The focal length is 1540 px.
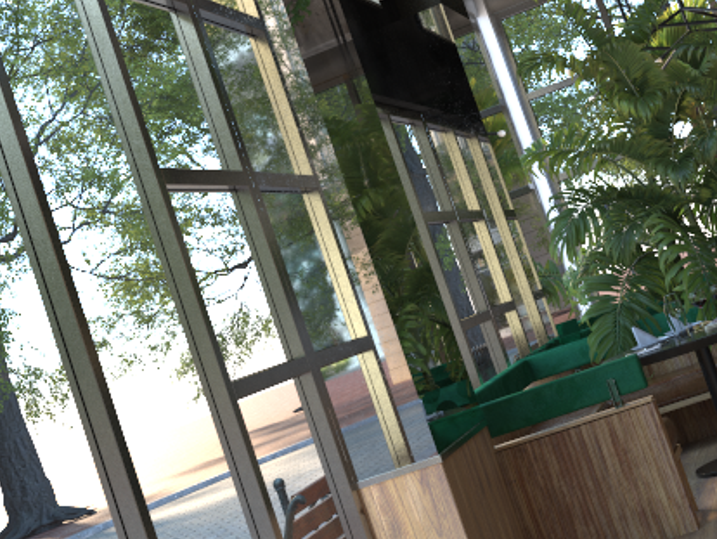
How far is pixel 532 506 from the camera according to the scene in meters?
7.27

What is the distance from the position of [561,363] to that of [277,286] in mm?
4062

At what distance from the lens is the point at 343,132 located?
6.66 metres

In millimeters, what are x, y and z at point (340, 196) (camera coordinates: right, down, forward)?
(-75, -305, 6406)

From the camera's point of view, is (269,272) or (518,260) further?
(518,260)

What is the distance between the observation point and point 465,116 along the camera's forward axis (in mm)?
10299

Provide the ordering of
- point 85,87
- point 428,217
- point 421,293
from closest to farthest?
point 85,87 < point 421,293 < point 428,217

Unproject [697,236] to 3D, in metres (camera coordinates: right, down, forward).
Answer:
(2.33, -0.23, 10.52)

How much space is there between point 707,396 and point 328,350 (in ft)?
12.2

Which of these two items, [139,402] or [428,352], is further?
[428,352]

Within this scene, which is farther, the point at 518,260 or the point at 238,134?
the point at 518,260

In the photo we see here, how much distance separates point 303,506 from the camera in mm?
5983

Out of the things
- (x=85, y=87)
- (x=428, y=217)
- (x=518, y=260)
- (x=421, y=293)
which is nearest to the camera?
(x=85, y=87)

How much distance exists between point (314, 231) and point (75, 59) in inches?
58.5

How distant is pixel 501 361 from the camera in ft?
33.6

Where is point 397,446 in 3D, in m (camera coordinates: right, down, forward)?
(0.16, 0.72, 6.40)

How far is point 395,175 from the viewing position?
731cm

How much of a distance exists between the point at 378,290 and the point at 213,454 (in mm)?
1317

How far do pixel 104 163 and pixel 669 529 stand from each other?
10.9 ft

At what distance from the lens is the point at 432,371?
22.0 feet

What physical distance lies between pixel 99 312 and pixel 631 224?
19.3ft

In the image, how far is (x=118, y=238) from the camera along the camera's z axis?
5.18 m

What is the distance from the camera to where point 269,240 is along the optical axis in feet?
21.2
